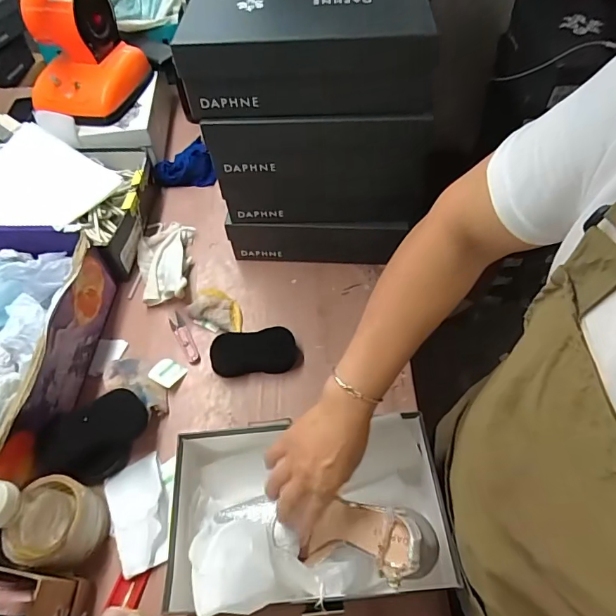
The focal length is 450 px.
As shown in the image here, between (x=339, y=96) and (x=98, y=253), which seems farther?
(x=98, y=253)

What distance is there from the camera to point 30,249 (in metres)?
0.670

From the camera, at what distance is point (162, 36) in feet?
3.195

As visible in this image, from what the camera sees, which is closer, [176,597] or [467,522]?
[467,522]

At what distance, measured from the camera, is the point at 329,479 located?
453 millimetres

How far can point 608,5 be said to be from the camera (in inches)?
39.21

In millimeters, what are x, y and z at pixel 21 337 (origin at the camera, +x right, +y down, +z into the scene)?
(-394, 40, 612)

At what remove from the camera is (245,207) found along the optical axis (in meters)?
0.684

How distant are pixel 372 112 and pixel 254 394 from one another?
0.421 meters

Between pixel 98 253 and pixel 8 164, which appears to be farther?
pixel 8 164

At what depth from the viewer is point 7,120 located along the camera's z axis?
90.8 cm

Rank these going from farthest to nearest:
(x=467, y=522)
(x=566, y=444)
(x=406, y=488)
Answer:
1. (x=406, y=488)
2. (x=467, y=522)
3. (x=566, y=444)

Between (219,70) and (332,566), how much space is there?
56.0 centimetres

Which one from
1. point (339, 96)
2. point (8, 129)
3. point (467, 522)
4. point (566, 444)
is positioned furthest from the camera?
point (8, 129)

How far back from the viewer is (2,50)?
1.131 meters

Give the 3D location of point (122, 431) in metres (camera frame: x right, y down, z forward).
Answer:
(-0.243, 0.160, 0.595)

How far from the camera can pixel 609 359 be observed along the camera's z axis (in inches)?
9.18

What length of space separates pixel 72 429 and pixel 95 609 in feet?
0.661

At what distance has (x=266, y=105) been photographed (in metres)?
0.534

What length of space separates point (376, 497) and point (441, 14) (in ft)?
3.419

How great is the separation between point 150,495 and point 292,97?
1.729 ft

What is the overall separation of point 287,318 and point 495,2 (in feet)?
3.170

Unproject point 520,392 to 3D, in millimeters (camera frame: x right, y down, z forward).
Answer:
(140, 55, 301)
